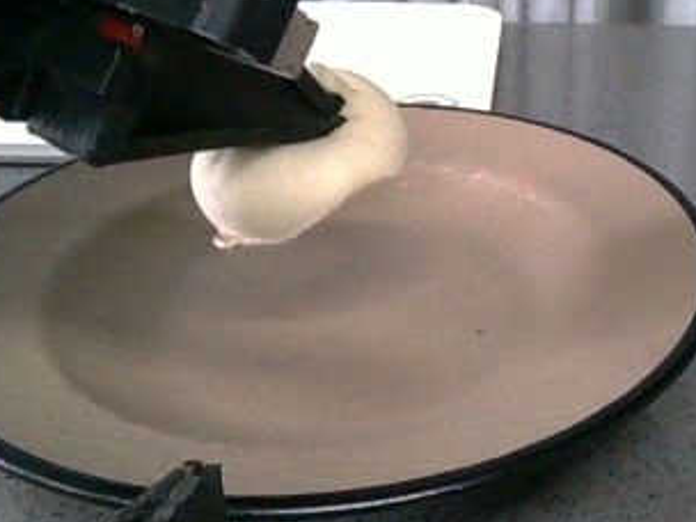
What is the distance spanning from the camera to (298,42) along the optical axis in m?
0.207

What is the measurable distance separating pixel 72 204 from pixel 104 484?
0.147 meters

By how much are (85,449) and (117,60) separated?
8.4 centimetres

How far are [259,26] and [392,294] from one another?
0.454 feet

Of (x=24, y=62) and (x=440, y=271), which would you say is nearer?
(x=24, y=62)

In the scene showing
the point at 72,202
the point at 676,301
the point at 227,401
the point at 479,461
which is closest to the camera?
the point at 479,461

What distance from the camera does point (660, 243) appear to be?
264 millimetres

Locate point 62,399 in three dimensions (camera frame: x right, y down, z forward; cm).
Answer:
(-6.8, 3.4, 23.5)

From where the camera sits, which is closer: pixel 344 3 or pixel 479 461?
pixel 479 461

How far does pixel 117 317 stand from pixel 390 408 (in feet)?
0.298

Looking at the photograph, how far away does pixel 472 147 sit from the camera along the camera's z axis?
1.130 ft

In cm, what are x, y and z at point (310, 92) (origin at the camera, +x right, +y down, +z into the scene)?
(-0.9, -4.4, 24.7)

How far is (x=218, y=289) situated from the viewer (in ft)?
1.020

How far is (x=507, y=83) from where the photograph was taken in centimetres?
54.3

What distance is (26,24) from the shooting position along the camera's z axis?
212 millimetres

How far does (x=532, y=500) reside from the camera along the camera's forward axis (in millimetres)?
236

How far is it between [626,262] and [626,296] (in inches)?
0.77

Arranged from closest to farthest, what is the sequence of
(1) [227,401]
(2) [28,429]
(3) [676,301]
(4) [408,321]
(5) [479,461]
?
(5) [479,461]
(2) [28,429]
(3) [676,301]
(1) [227,401]
(4) [408,321]

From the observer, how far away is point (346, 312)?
0.300 metres

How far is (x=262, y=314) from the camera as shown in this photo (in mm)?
302

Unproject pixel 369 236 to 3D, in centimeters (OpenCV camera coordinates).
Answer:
(0.9, -0.8, 32.9)

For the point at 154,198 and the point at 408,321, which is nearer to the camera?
the point at 408,321

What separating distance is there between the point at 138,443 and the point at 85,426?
1.5 cm
